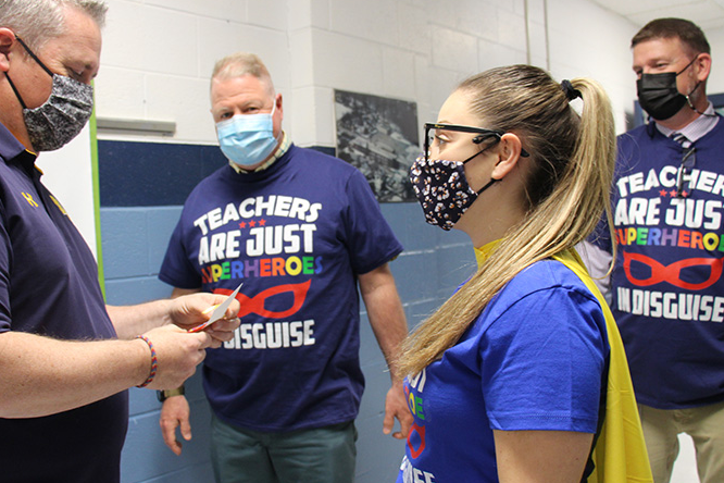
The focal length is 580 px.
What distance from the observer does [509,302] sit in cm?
88

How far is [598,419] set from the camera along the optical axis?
2.88 ft

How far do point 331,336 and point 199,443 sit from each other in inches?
26.3

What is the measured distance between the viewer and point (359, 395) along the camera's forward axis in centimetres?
186

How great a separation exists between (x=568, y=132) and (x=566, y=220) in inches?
6.8

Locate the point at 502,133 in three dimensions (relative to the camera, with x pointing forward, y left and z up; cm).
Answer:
(103, -25, 19)

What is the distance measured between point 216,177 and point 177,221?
0.22m

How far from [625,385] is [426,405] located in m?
0.31

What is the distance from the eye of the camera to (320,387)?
1.76 metres

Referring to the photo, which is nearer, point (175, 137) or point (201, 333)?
point (201, 333)

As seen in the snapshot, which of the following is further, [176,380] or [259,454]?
[259,454]

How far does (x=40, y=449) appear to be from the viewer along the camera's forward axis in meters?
1.04

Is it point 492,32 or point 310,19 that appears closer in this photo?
point 310,19

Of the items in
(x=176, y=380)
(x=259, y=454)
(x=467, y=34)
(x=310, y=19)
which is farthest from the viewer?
(x=467, y=34)

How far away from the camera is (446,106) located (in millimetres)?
1103

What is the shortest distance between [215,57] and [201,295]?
3.50 ft

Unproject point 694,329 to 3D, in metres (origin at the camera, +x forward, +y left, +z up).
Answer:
(1.88, -1.05, -0.28)

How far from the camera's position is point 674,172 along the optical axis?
6.41 feet

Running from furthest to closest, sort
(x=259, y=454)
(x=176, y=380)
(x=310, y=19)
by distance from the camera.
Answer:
1. (x=310, y=19)
2. (x=259, y=454)
3. (x=176, y=380)

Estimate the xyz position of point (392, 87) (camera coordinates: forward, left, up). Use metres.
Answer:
(2.69, -0.14, 0.71)

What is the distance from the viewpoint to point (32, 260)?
102cm

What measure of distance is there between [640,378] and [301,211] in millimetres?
1248

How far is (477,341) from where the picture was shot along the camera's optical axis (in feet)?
2.93
